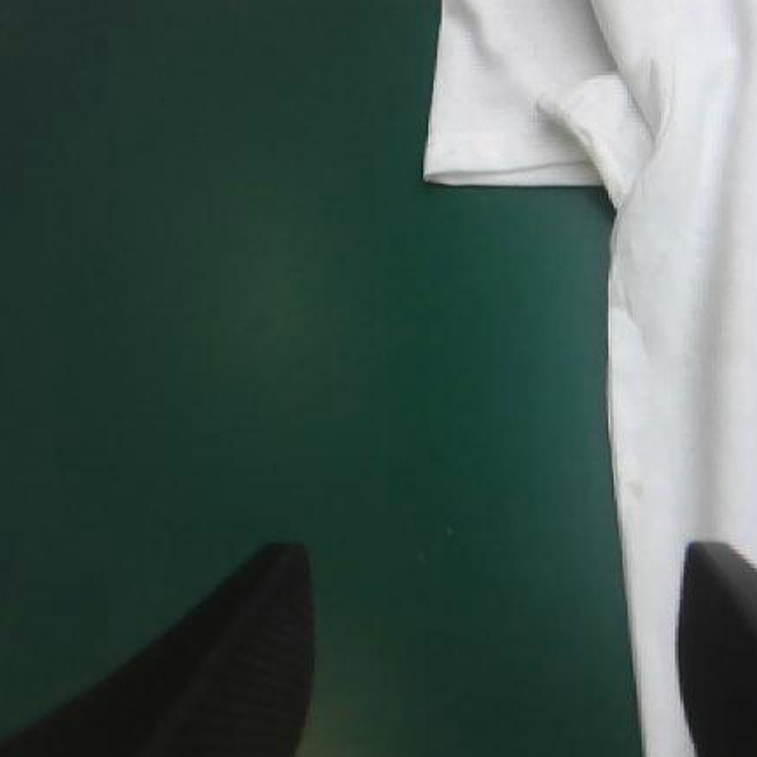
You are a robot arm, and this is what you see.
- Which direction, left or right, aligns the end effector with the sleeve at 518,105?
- In this image, the sleeve at 518,105 sits on the gripper's right.
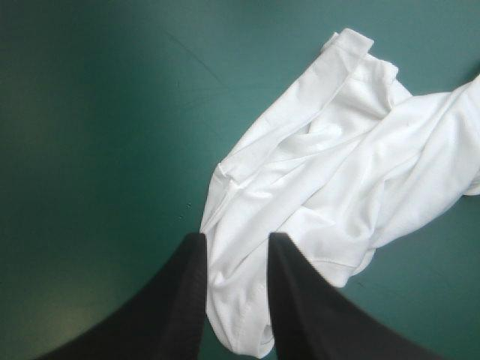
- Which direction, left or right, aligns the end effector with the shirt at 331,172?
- In this image, the shirt at 331,172 sits on the gripper's right.
